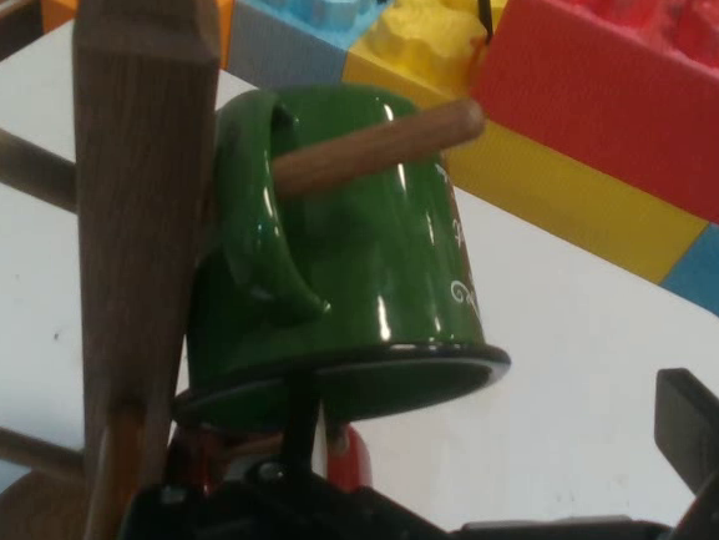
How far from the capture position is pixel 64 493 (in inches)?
14.37

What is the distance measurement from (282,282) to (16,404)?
0.304 meters

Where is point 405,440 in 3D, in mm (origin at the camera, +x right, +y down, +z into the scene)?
(28, 102, 451)

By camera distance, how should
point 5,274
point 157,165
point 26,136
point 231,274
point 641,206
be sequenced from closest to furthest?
1. point 157,165
2. point 231,274
3. point 5,274
4. point 26,136
5. point 641,206

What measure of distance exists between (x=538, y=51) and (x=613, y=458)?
46.6cm

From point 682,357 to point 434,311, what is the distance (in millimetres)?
436

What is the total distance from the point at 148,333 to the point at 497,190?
78.4cm

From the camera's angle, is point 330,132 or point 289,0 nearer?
point 330,132

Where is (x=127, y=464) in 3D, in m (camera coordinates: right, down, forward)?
(-0.055, 0.046, 0.180)

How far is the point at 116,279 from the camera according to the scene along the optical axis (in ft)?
0.531

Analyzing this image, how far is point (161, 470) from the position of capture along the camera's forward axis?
230 mm

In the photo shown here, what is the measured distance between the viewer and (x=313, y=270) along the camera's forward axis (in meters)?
0.176

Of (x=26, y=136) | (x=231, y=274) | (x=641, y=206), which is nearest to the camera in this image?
(x=231, y=274)

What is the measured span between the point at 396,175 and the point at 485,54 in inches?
29.49

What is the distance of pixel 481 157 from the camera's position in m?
0.900

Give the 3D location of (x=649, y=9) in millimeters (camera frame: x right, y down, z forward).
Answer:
(289, -260, 763)

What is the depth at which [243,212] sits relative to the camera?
15.5cm

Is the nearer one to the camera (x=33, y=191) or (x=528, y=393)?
(x=33, y=191)

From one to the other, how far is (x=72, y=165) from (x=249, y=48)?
2.635ft

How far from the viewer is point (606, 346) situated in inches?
21.41

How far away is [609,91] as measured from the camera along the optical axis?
2.598ft

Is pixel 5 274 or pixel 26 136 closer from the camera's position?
pixel 5 274

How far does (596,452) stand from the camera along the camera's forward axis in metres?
0.480
